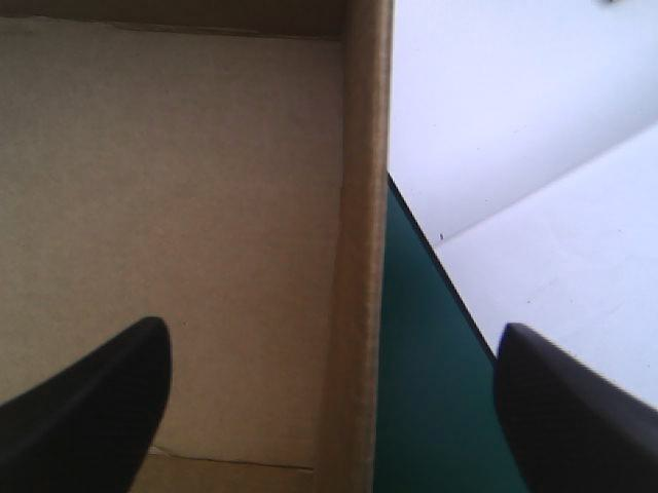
How much more forward travel do the fingers need to be level with the brown box at <192, 144>, in inches? Just the number. 4.5
In the eye-in-hand camera, how far vertically is the brown box at <192, 144> from the gripper's approach line, in inches? up 1.1
The brown box at <192, 144> is to the right of the end effector, true? (Y/N) N
